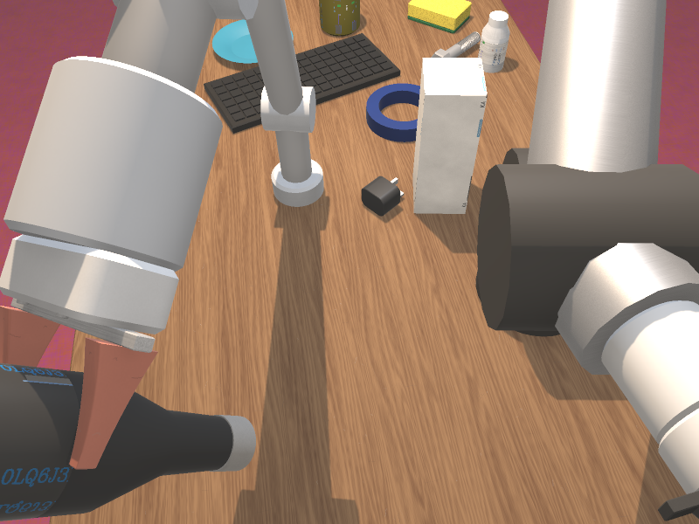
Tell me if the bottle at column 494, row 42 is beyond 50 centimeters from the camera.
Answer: Yes
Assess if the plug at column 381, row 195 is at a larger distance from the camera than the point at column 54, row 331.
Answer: Yes
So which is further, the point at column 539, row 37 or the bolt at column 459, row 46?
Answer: It's the point at column 539, row 37.
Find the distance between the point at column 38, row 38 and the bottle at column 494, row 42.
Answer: About 214.6 centimeters, straight-line.
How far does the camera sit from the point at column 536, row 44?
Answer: Somewhere near 233.1 centimeters.
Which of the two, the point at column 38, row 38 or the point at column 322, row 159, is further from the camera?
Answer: Farther: the point at column 38, row 38
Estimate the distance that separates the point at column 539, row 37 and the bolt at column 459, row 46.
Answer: Estimated: 152.6 centimeters.
